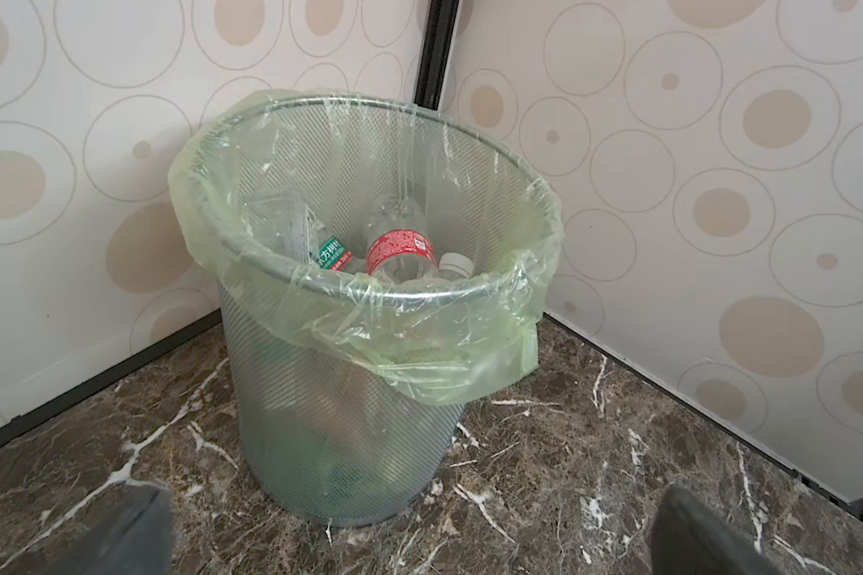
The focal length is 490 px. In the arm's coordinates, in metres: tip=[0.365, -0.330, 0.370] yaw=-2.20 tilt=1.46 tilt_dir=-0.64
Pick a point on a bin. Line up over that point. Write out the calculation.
Bin: at (366, 360)
Spot straight below the gripper: below the picture
Offset right in the picture ≈ -0.006 m
Offset up in the picture ≈ 0.151 m
Picture right, in the arm's axes = (cos(yaw), sin(yaw)) = (cos(-2.20), sin(-2.20)) = (-0.589, -0.808)
Picture up, in the arm's axes = (-sin(yaw), cos(yaw)) = (0.808, -0.589)
Move = offset right * picture right + offset up * picture up = -0.006 * (-0.589, -0.808) + 0.151 * (0.808, -0.589) = (0.126, -0.084) m
New position = tip + move = (0.365, -0.330) + (0.126, -0.084) = (0.491, -0.414) m
Distance to move = sqrt(0.126^2 + (-0.084)^2) = 0.151 m
Lined up before the move (within 0.02 m)? 0.151 >= 0.02, so no
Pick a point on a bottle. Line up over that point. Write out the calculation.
Bottle: at (399, 248)
Spot straight below the gripper: below the picture
Offset right in the picture ≈ 0.014 m
Offset up in the picture ≈ 0.283 m
Picture right, in the arm's axes = (cos(yaw), sin(yaw)) = (cos(-2.20), sin(-2.20)) = (-0.589, -0.808)
Picture up, in the arm's axes = (-sin(yaw), cos(yaw)) = (0.808, -0.589)
Move = offset right * picture right + offset up * picture up = 0.014 * (-0.589, -0.808) + 0.283 * (0.808, -0.589) = (0.220, -0.178) m
New position = tip + move = (0.365, -0.330) + (0.220, -0.178) = (0.585, -0.508) m
Distance to move = sqrt(0.220^2 + (-0.178)^2) = 0.283 m
Lined up before the move (within 0.02 m)? 0.283 >= 0.02, so no
